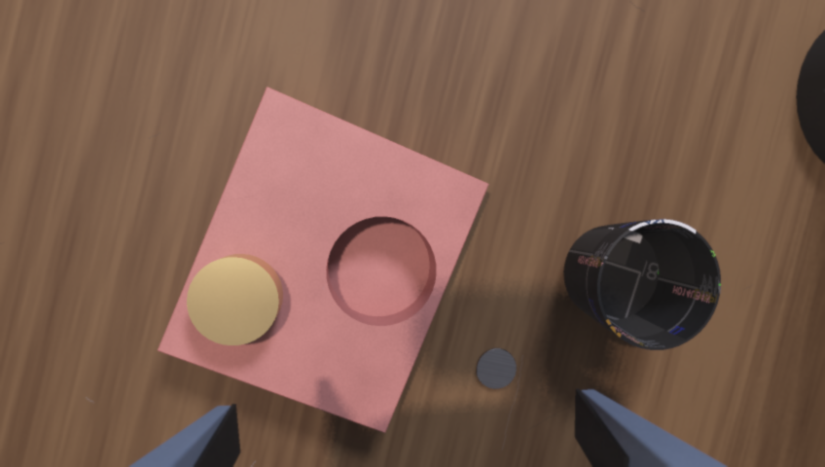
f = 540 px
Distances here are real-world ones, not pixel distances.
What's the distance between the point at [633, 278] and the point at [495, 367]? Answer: 3 inches
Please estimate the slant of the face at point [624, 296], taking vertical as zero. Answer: 90 degrees
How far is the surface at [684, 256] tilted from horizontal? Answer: 85 degrees
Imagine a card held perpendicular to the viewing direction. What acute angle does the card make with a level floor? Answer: 7 degrees
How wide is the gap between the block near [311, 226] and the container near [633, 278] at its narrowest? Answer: 2 inches
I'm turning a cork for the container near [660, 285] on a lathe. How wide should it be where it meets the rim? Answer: 2 inches
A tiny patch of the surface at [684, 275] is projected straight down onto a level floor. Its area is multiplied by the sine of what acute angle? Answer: 5 degrees
